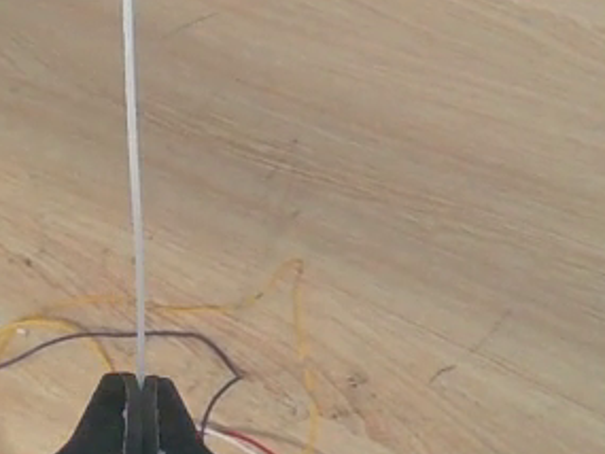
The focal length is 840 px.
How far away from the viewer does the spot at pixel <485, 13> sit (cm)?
approximately 55.9 cm
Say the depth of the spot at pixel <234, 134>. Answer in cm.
approximately 50.4 cm
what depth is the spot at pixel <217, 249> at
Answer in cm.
approximately 46.3 cm
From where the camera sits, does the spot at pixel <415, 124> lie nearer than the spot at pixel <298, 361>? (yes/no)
no
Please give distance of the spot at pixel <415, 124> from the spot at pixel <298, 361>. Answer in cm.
approximately 16.7 cm
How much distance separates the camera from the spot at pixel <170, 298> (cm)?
approximately 44.6 cm
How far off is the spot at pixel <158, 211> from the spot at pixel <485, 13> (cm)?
approximately 24.5 cm
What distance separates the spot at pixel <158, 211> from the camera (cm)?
approximately 47.4 cm
